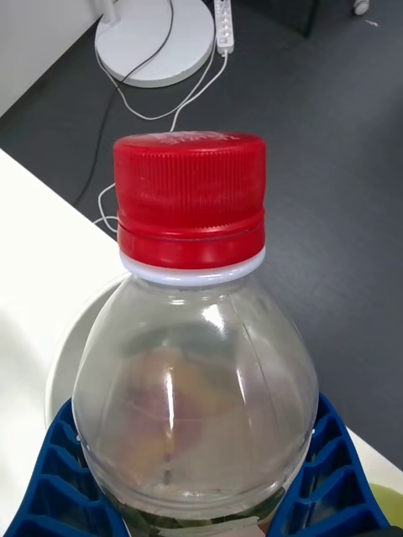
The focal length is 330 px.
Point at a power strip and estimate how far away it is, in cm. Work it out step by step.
Position in the image: (222, 12)
Edge pixels: (216, 27), (233, 26)
Span in the image = √((233 - 216)² + (27 - 26)²) = 17 px
Physical span ≈ 8.1 cm
Distance = focal length × physical span / span in the image = 330 × 8.1 / 17 = 157.2 cm
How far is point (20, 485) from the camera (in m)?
0.46
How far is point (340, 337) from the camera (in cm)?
118.2
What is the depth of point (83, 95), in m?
1.58
